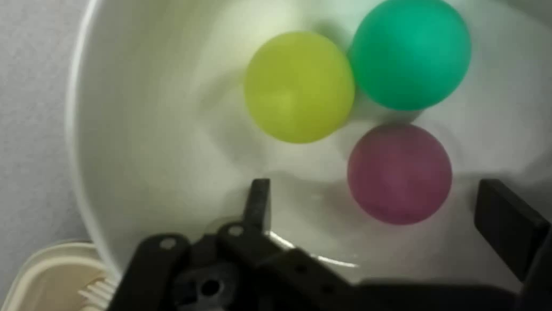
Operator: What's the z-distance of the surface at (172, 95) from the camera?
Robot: about 136 mm
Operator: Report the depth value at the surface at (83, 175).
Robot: about 107 mm
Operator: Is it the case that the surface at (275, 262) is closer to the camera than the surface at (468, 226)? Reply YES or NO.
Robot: YES
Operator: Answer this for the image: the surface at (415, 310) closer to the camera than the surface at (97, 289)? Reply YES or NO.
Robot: YES
